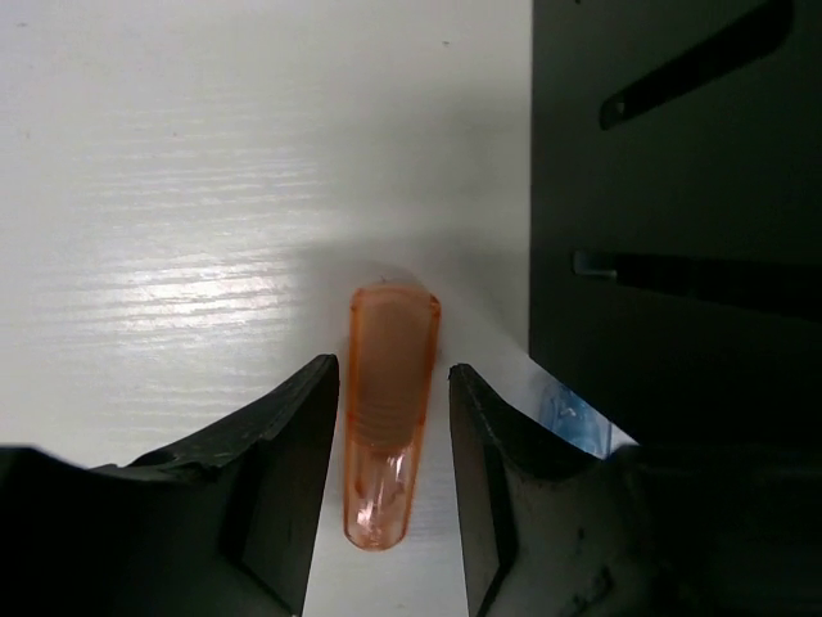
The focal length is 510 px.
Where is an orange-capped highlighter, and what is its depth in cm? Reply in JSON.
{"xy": [394, 318], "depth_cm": 15.1}
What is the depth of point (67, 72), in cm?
14.3
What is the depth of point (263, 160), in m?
0.150
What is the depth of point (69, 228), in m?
0.149
